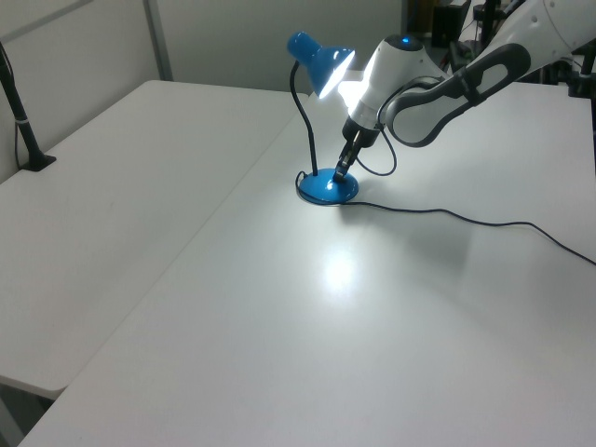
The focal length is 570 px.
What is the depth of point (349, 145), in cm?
116.9
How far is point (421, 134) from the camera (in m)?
0.982
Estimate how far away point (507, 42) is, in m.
0.883
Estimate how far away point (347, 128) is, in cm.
115.6
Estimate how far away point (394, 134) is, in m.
1.010
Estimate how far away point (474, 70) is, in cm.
90.7
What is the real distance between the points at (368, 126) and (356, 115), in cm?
3.2
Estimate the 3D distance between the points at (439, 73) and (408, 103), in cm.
11.9
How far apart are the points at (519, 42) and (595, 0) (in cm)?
11.3
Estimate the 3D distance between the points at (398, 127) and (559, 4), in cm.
30.3
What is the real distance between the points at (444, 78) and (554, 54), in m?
0.202
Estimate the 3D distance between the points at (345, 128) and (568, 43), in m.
0.438
